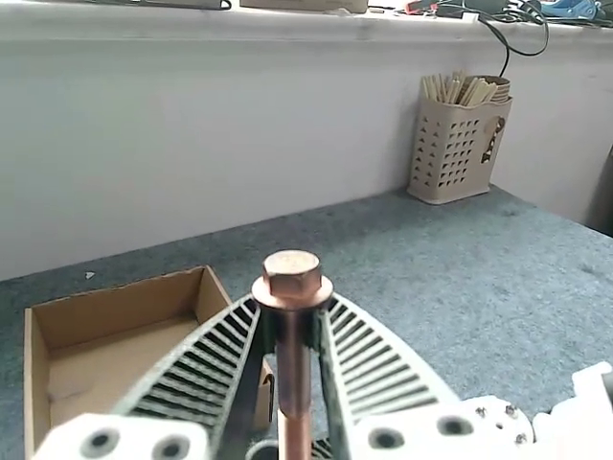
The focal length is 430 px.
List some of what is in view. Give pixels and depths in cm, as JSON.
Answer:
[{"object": "copper bolt", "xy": [290, 275], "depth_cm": 11.4}]

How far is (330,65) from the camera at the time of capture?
558 millimetres

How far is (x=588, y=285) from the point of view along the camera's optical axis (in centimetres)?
51.6

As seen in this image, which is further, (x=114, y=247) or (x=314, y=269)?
(x=114, y=247)

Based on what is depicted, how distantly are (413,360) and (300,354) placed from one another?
39 millimetres

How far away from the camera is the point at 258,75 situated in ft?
1.676

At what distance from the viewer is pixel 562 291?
501 mm

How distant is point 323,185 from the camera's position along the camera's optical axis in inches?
25.20

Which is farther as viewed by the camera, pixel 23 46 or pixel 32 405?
pixel 23 46

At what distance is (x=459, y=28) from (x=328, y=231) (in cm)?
34.6

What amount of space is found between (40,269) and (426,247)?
0.460 metres

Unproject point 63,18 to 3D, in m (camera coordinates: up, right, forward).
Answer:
(0.179, -0.205, 0.366)

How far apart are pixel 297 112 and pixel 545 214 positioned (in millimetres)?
425

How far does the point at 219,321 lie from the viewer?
11.0cm

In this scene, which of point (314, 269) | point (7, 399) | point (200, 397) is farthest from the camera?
point (7, 399)

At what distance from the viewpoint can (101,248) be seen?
501 mm

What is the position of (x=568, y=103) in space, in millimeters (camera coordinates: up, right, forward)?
(253, 525, 868)

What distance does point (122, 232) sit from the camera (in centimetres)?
50.6
